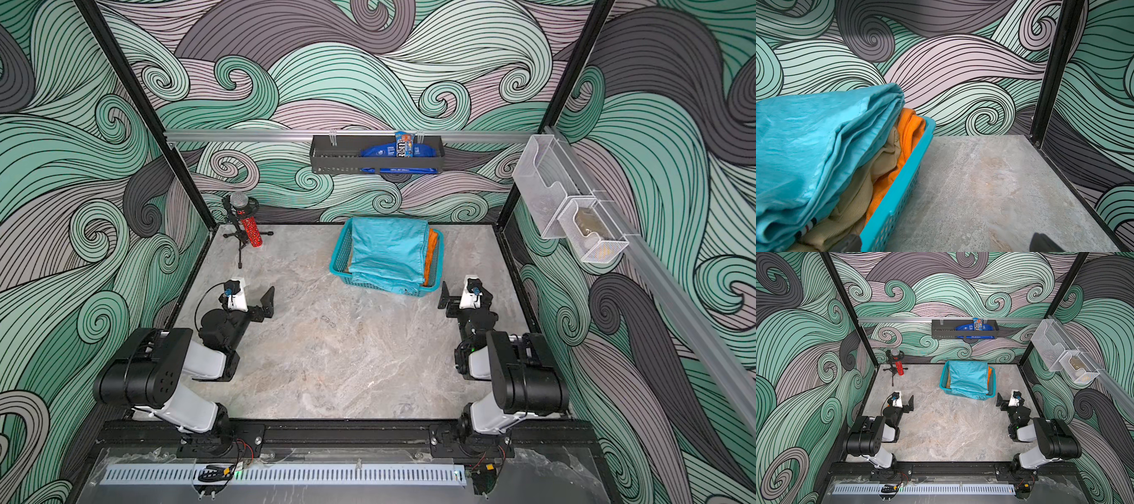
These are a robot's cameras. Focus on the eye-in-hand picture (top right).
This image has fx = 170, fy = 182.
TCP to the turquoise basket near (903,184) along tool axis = 87 mm.
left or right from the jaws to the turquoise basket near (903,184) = Left.
